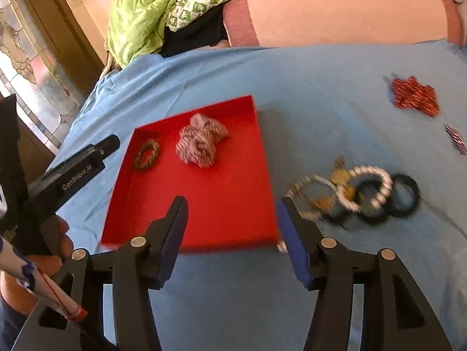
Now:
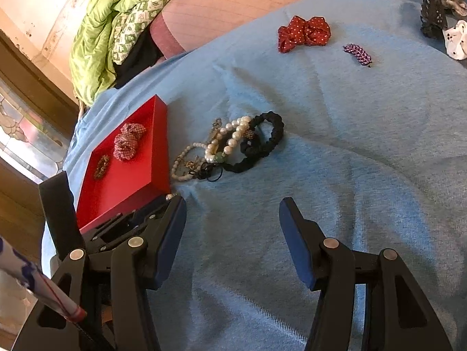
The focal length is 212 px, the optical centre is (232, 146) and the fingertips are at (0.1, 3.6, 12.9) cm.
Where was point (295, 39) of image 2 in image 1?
[414, 101]
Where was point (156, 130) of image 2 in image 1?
[263, 144]
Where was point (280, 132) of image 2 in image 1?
[416, 199]
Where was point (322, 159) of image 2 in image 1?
[446, 236]
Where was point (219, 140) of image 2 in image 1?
[350, 184]
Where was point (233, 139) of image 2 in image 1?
[382, 193]
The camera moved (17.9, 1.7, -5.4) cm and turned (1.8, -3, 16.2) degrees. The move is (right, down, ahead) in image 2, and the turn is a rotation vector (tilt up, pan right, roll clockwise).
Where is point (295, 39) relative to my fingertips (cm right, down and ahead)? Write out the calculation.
In image 1: (414, 101)
Lens distortion: too large to triangulate
Depth ≈ 28.0 cm
Right of the camera ≈ 9.6 cm
Down from the camera ≈ -16.1 cm
From the fingertips = (right, down, depth) - fingertips = (9.6, -16.1, 28.0) - (0.1, 3.6, 12.9) = (9.5, -19.7, 15.1) cm
Is that point where the fingertips would close? no
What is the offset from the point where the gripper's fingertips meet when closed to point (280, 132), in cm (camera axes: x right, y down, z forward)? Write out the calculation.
In image 1: (416, 199)
Lens distortion: too large to triangulate
Depth ≈ 20.4 cm
Right of the camera ≈ 4.8 cm
Down from the camera ≈ -1.4 cm
From the fingertips = (right, down, depth) - fingertips = (4.8, -1.4, 20.4) - (0.1, 3.6, 12.9) = (4.7, -5.0, 7.5) cm
Is that point where the fingertips would close? no
